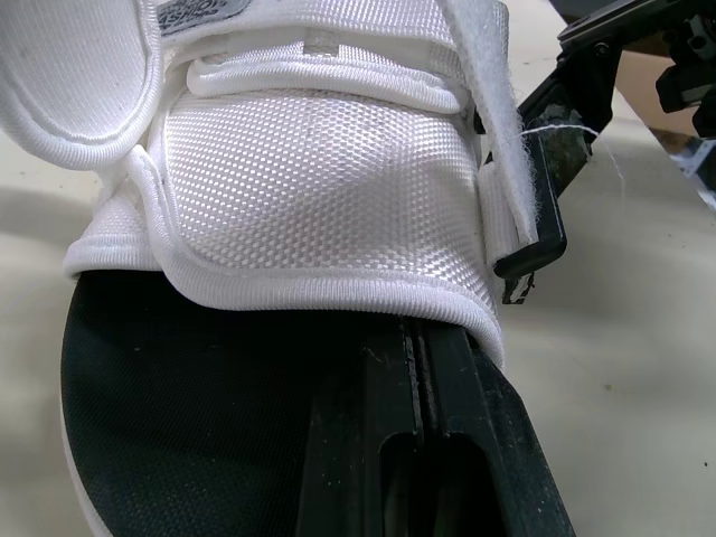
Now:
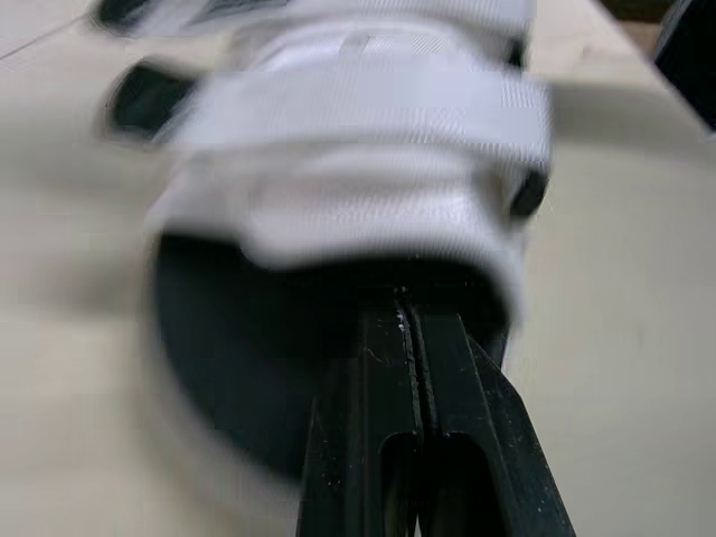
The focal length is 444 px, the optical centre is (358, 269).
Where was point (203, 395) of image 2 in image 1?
[97, 462]
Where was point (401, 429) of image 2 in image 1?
on the gripper
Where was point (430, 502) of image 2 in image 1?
on the gripper
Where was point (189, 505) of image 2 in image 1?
out of view
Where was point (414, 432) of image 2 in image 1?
on the gripper
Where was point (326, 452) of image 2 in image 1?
on the gripper
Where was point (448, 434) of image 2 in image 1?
on the gripper
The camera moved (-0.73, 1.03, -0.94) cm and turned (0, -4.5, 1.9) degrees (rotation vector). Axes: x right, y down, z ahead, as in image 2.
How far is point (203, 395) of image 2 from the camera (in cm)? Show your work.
In image 1: (97, 462)
Lens distortion: small
Corrected for the turn = (97, 462) rotated by (0, 4.5, -1.9) degrees = (148, 462)
Parallax in y = 462 - 395 = 67 px
Pixels from centre = 462 - 269 = 193 px
Depth = (focal length * move down - pixels from centre * move ahead) / parallax = (444 * 1.03 - 193 * (-0.94)) / 67 = (457.32 - (-181.42)) / 67 = 638.74 / 67 = 9.5 cm
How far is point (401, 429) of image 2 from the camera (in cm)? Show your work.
In image 1: it moves with the camera, so can't triangulate
Depth: about 5.7 cm
